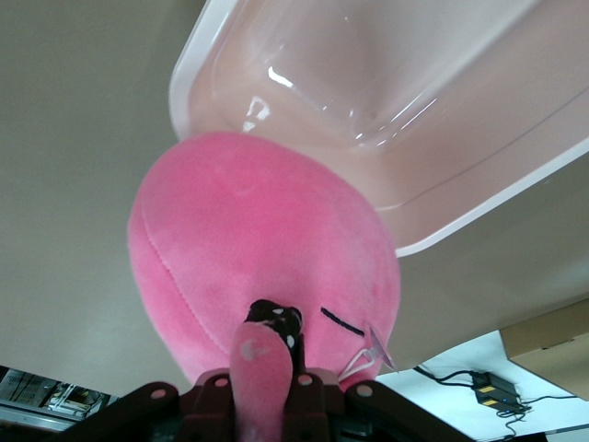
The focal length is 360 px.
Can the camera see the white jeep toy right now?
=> no
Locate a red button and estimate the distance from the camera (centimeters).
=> No red button in view, so I can't say.
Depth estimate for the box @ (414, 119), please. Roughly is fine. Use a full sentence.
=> The box @ (414, 119) sits 35 cm from the camera.
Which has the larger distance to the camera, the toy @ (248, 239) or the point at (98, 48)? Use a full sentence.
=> Between the toy @ (248, 239) and the point at (98, 48), the object deeper in the scene is the point at (98, 48).
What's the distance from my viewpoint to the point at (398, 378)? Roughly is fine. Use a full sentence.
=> In camera coordinates, the point at (398, 378) has a depth of 83 cm.
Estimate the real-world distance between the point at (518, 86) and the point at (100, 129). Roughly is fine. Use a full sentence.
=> As the crow flies, the point at (518, 86) to the point at (100, 129) is 42 cm.
